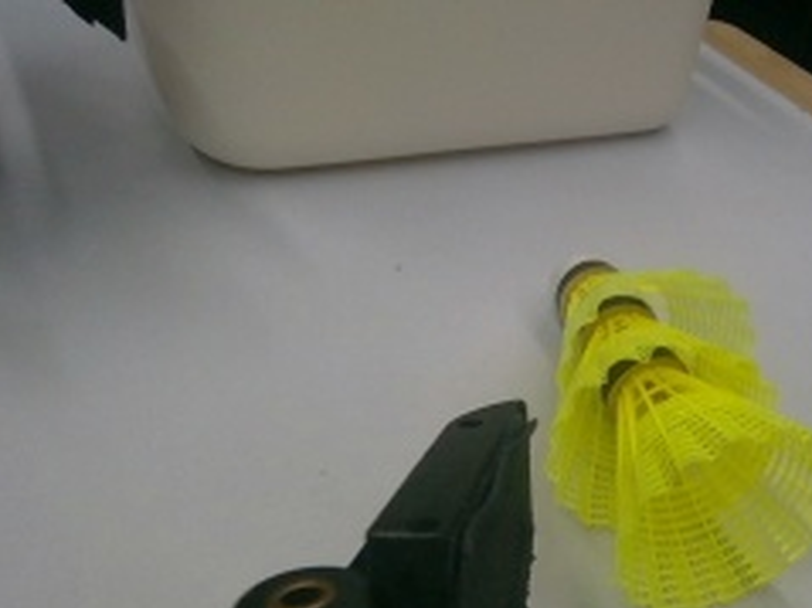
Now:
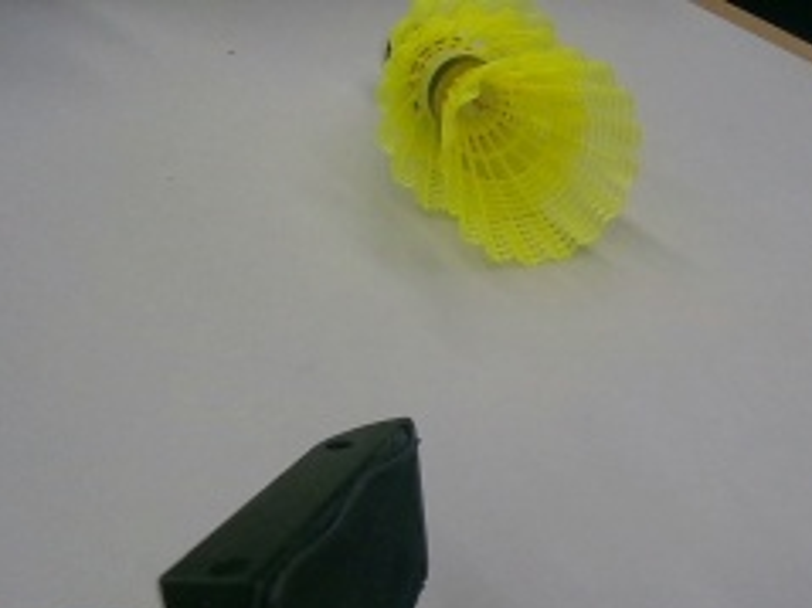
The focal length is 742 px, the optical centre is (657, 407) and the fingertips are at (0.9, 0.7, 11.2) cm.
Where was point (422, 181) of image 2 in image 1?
[586, 489]
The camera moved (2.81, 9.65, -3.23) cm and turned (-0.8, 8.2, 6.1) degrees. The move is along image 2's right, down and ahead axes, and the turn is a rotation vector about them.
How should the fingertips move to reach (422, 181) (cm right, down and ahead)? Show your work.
Same point in image 1: (586, 489)
Lens distortion: small
Without the rotation = (586, 489) rotated by (0.8, -8.2, -6.1) degrees = (486, 493)
Disparity in y = 493 - 181 = 312 px
Pixels from centre = 493 - 407 = 86 px
Depth = (focal length * move down - pixels from centre * move ahead) / disparity = (742 * 9.65 - 86 * (-3.23)) / 312 = (7160.3 - (-277.78)) / 312 = 7438.08 / 312 = 23.8 cm
Right of the camera = (x - centre x) * depth / focal length = (422 - 657) * 23.8 / 742 = -7.5 cm
Down from the camera = (y - centre y) * depth / focal length = (181 - 407) * 23.8 / 742 = -7.2 cm
Offset = (right, down, depth) - fingertips = (-7.5, -7.2, 23.8) - (0.9, 0.7, 11.2) = (-8.4, -7.9, 12.6) cm
Between the fingers? no
